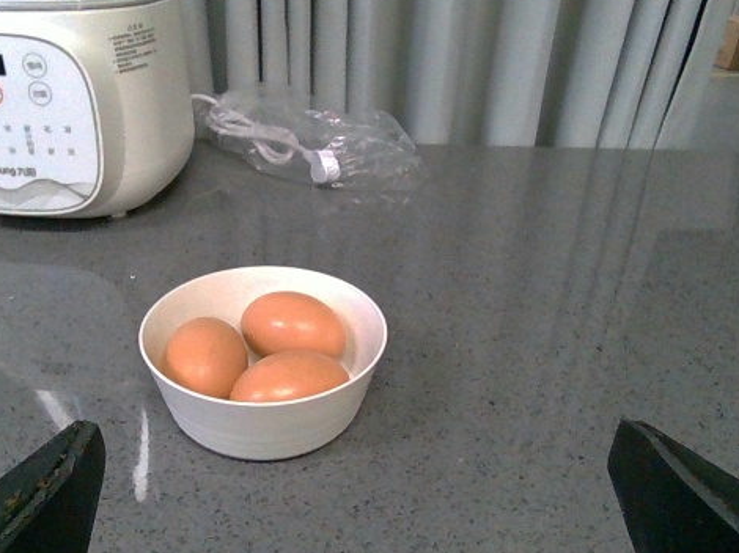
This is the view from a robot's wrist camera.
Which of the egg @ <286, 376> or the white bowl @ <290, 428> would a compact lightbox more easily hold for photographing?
the egg
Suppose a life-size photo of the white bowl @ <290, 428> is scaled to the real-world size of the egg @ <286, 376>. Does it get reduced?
yes
